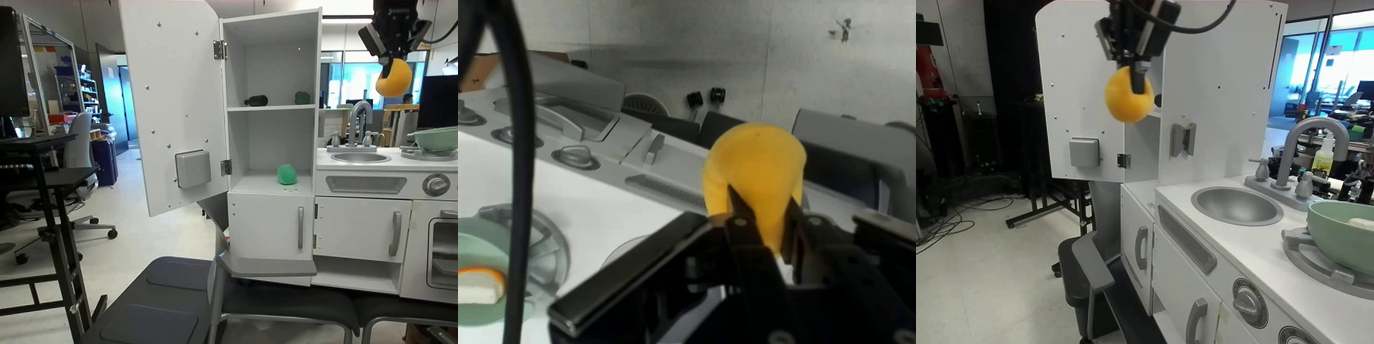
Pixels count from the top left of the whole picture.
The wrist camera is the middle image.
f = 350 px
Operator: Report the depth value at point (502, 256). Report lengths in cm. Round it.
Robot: 34 cm.
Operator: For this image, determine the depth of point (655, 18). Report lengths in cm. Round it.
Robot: 116 cm.
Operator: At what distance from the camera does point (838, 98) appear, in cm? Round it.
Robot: 121 cm.
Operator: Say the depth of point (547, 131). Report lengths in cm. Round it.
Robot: 49 cm.
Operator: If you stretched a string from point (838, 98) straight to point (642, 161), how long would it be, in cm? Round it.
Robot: 94 cm.
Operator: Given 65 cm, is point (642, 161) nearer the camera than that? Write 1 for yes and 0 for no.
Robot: 1
